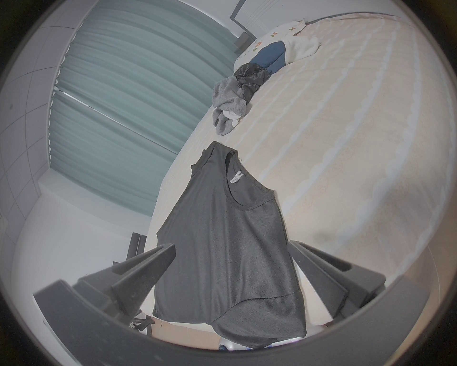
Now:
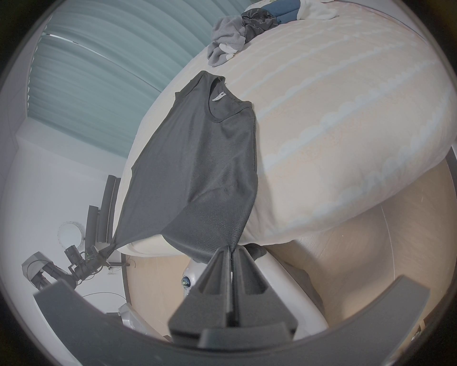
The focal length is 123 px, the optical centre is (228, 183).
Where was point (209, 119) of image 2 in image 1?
[231, 203]
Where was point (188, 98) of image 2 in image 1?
[204, 171]
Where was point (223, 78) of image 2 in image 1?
[236, 152]
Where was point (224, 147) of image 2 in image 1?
[255, 246]
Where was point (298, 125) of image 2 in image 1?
[331, 221]
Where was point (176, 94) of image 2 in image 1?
[192, 166]
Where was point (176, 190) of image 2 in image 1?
[209, 282]
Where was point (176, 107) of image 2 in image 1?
[194, 180]
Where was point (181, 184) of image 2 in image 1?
[214, 276]
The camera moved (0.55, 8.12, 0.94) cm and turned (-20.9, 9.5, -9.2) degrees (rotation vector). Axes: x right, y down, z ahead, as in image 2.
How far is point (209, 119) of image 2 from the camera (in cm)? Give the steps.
In image 1: (231, 203)
Lens distortion: too large to triangulate
Estimated depth ≈ 23.2 cm
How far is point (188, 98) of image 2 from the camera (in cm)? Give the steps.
In image 1: (204, 171)
Lens distortion: too large to triangulate
Estimated depth ≈ 35.1 cm
